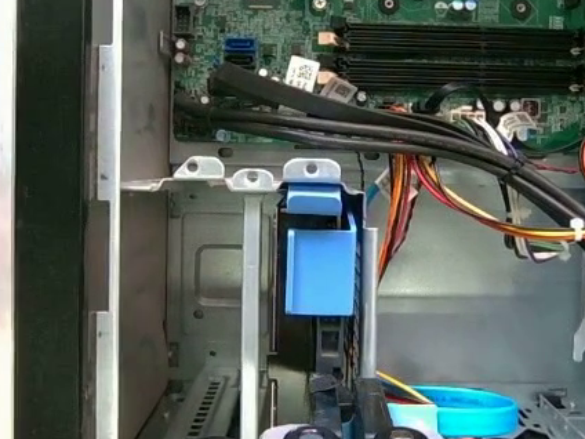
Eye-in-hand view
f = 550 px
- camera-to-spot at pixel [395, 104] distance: 291 mm
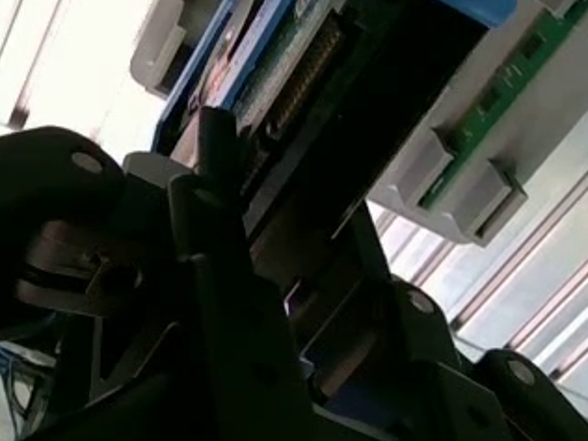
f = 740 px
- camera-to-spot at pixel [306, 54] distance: 138 mm
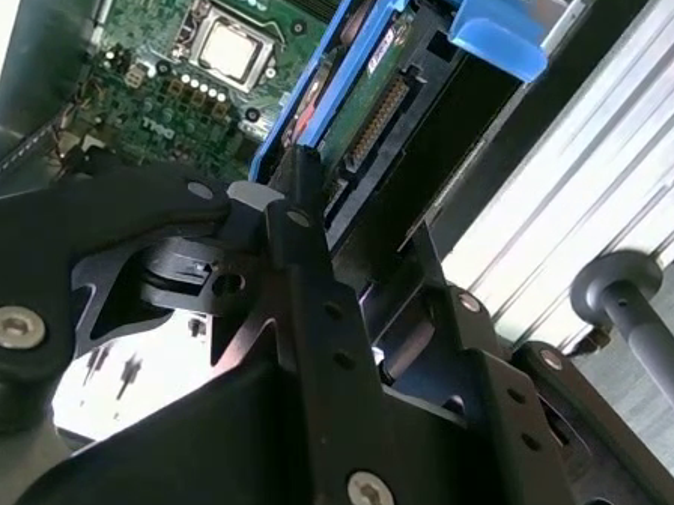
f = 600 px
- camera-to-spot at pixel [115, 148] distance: 469 mm
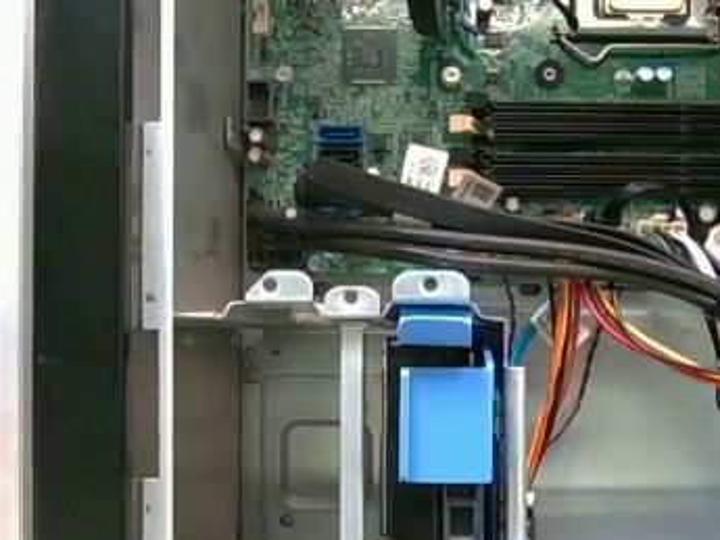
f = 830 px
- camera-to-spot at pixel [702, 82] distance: 323 mm
